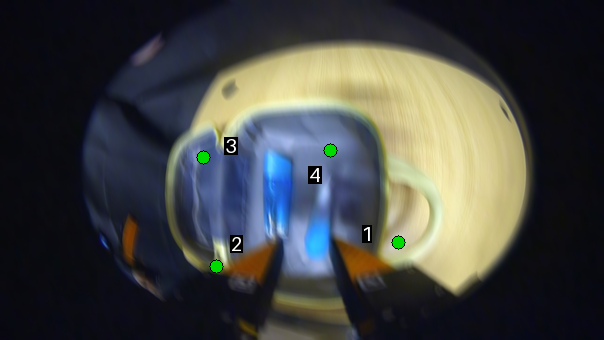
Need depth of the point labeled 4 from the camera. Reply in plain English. I'd estimate 20.7 cm.
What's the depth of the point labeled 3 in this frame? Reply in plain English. The point labeled 3 sits about 27.0 cm away.
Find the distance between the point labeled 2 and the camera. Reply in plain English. Close to 17.9 cm.
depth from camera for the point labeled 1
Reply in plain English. Close to 17.4 cm.
